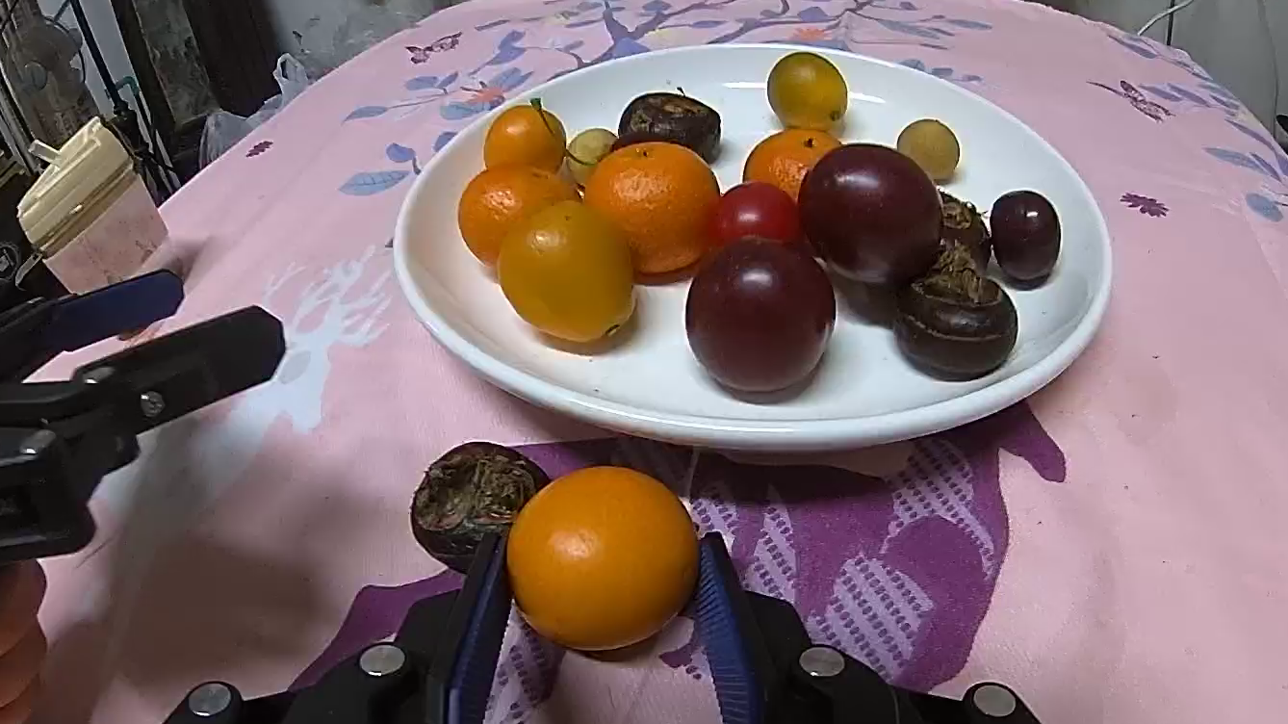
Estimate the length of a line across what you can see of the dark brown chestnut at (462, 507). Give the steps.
Actual size ≈ 3.4 cm
Opposite edges: (427, 553), (509, 448)
Size in pixels = √((509 − 427)² + (553 − 448)²) = 133 px
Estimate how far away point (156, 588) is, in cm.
15.3
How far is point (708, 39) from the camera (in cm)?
35.9
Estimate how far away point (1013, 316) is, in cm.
12.8
